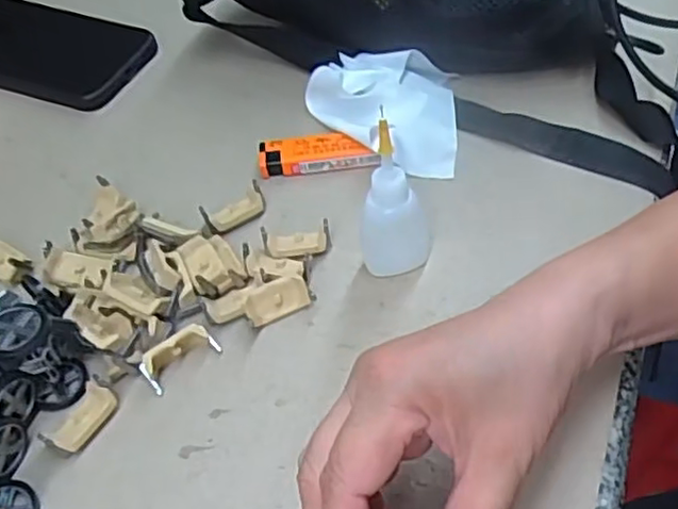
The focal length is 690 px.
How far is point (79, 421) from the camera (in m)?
0.305
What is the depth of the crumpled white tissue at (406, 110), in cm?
42.5
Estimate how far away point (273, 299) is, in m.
0.341
